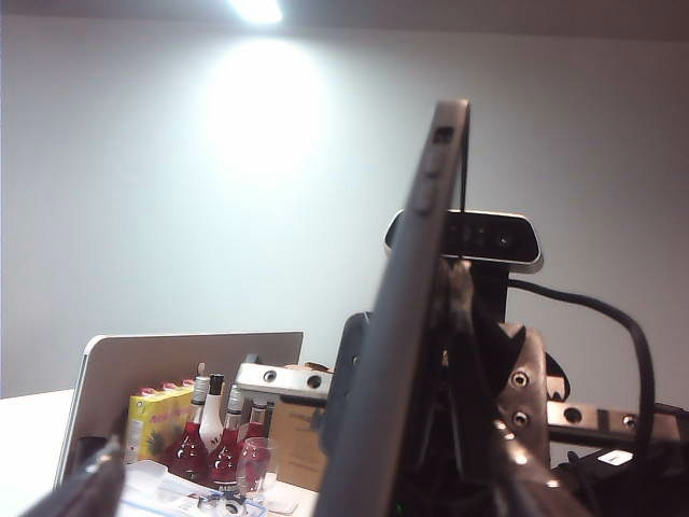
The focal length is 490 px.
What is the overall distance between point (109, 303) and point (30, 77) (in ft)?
4.388

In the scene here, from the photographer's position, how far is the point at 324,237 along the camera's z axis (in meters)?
2.096

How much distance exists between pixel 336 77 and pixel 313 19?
30.2 centimetres

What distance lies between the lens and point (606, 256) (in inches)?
70.64

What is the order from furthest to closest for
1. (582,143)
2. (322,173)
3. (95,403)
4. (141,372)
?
(322,173) → (582,143) → (141,372) → (95,403)

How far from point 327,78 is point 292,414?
149.0 cm

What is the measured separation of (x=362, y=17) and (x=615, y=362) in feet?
5.668

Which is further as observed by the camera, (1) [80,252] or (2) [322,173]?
(1) [80,252]

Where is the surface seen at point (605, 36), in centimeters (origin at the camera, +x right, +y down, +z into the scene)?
(96.8, -86.1, 188.7)

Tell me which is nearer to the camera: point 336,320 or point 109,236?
point 336,320

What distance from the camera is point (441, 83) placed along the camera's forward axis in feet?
6.662

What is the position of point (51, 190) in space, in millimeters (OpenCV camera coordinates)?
(-1548, -357, 2513)

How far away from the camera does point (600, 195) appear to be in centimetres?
182.4

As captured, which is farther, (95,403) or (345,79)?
(345,79)

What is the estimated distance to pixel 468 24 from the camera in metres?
2.030

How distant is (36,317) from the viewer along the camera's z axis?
8.100 ft

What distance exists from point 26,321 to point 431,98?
7.394 ft

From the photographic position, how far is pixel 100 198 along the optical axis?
2.429m

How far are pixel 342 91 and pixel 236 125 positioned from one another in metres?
0.524

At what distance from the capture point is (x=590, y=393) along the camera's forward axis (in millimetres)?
1717

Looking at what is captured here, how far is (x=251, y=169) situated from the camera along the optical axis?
222.4cm

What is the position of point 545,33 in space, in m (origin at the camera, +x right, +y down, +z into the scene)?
(0.758, -0.895, 1.946)

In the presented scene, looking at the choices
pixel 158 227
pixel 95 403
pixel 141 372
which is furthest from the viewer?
pixel 158 227
